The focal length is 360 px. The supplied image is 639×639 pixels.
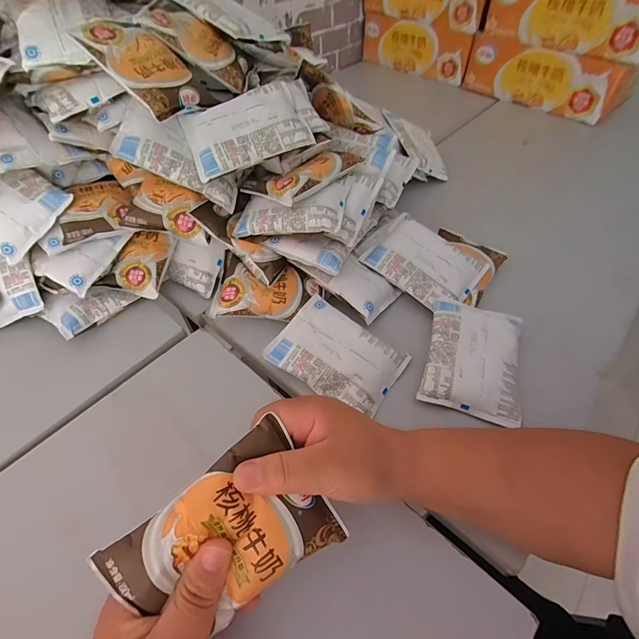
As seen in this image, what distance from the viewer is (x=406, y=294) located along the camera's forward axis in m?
0.45

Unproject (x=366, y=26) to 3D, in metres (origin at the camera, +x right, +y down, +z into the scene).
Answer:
(0.123, -0.763, 0.948)

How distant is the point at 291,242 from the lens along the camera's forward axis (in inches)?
16.83

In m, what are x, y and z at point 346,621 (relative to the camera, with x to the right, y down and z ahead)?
(0.020, 0.230, 0.277)

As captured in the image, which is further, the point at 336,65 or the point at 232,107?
the point at 336,65

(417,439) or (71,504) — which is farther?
(71,504)

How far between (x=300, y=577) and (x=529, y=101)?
0.97 metres

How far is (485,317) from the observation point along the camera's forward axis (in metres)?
0.41

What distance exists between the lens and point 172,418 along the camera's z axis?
13.81 inches

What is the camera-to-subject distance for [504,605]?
26.9cm

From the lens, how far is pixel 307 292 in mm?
428

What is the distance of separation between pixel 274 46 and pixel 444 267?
1.191 ft

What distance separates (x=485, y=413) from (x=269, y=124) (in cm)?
37.5

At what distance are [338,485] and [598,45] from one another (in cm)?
91.7

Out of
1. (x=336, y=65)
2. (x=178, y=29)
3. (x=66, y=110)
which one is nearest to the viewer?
(x=66, y=110)

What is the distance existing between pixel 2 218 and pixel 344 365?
388 mm

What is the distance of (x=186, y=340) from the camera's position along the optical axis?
420mm

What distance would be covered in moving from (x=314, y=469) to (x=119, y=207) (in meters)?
0.37

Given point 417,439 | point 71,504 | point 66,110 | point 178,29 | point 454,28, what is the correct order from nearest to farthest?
point 417,439 → point 71,504 → point 66,110 → point 178,29 → point 454,28

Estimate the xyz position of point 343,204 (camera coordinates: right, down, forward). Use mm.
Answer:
(27, -130, 412)

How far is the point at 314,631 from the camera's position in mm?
270

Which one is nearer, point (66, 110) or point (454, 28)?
point (66, 110)

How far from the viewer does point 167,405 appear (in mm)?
359
